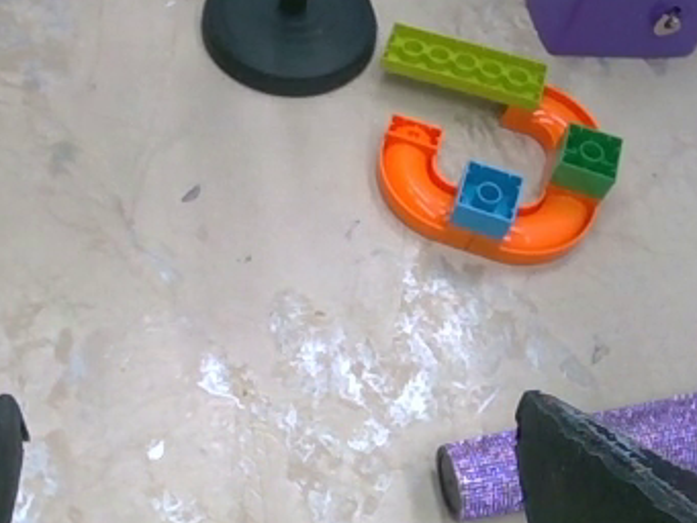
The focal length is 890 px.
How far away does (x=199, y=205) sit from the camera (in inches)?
19.43

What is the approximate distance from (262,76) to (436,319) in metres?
0.18

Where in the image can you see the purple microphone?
(659, 430)

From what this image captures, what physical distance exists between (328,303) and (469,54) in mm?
181

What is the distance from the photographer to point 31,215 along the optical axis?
47.4 centimetres

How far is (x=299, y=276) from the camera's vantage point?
0.48 m

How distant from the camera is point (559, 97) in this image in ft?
1.82

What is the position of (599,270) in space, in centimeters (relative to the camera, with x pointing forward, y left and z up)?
(51.2, -14.0, -0.6)

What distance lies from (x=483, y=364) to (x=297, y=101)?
0.20 metres

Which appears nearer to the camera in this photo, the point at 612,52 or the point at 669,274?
the point at 669,274

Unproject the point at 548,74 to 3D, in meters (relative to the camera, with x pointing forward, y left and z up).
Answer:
(0.584, -0.126, 0.118)

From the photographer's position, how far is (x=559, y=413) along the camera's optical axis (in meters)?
0.13

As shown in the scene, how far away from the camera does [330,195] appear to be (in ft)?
1.67

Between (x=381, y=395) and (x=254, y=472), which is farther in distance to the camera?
(x=381, y=395)

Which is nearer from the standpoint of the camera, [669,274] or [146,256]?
[146,256]

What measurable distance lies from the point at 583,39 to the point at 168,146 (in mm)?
274

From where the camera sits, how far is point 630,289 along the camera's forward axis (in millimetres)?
510

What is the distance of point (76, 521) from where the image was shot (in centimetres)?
39.5
